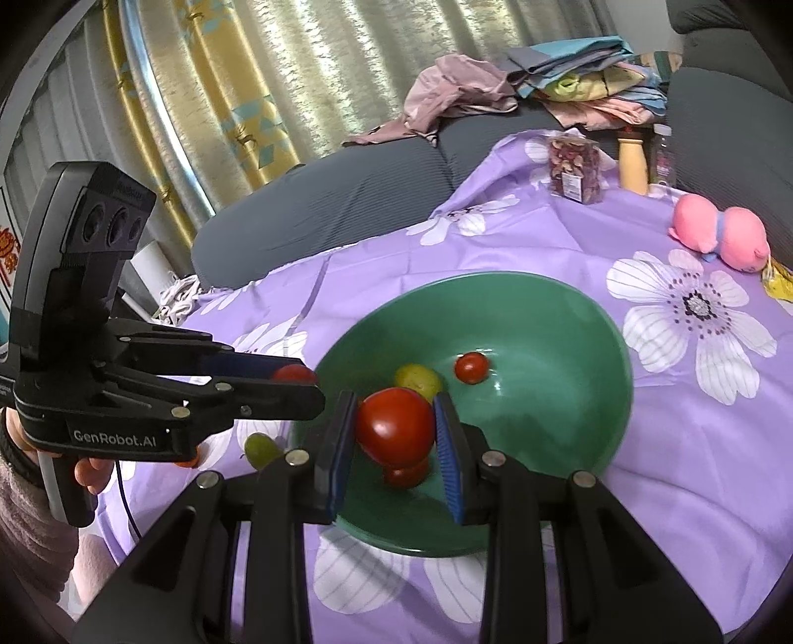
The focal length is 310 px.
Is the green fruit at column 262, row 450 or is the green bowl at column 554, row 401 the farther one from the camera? green fruit
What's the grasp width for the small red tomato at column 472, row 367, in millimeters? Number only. 29
